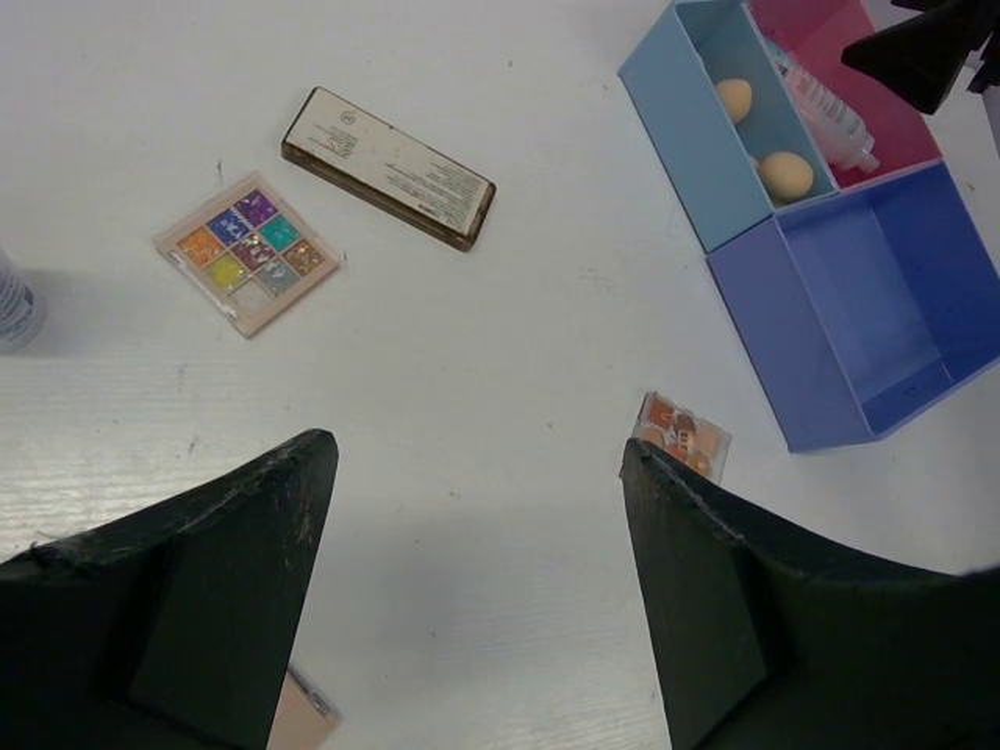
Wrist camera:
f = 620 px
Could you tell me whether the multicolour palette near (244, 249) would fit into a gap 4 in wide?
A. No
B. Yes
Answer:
B. Yes
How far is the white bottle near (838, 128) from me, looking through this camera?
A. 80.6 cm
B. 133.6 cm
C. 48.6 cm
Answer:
C. 48.6 cm
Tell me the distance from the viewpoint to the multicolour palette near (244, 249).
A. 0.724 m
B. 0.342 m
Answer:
B. 0.342 m
